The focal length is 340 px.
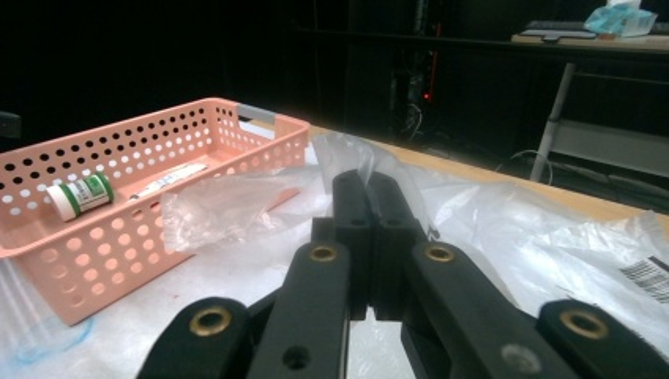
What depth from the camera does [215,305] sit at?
5.9 cm

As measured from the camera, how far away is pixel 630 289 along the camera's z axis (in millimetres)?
260

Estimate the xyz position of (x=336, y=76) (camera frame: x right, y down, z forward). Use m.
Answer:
(0.013, -0.478, 1.456)

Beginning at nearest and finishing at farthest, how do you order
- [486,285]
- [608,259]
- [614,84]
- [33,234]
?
1. [486,285]
2. [608,259]
3. [33,234]
4. [614,84]

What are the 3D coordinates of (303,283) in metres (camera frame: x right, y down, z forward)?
(-0.005, 0.017, 0.063)

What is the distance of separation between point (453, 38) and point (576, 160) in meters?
0.926

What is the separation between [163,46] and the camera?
45.62 inches

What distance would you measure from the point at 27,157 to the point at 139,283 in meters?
0.211

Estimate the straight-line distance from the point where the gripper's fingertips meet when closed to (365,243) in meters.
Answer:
0.033

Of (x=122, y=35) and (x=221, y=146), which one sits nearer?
(x=221, y=146)

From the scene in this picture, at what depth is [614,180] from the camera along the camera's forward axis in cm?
144.1

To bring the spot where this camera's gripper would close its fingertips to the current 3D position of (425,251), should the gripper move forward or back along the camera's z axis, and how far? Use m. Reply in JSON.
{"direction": "back", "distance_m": 0.040}

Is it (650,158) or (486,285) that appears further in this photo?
(650,158)

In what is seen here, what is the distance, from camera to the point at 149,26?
43.26 inches

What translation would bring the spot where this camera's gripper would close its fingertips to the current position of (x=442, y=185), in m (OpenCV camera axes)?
(0.126, -0.011, 0.314)

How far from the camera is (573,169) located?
1500mm

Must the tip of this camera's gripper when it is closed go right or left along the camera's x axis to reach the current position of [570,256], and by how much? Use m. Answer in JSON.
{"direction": "right", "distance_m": 0.194}

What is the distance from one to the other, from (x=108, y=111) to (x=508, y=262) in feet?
3.839

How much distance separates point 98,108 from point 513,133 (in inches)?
67.09

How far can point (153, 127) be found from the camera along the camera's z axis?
45.5 cm

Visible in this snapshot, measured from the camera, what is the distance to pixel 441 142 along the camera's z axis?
1.988 metres

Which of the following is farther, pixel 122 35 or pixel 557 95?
pixel 557 95

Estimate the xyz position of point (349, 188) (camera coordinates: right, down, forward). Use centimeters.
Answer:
(0.5, 0.0, 10.0)

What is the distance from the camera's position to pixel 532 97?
1.550 metres

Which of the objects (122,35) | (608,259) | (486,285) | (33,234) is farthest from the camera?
(122,35)

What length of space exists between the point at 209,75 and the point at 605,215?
4.417 ft

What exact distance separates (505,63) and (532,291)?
1.657 metres
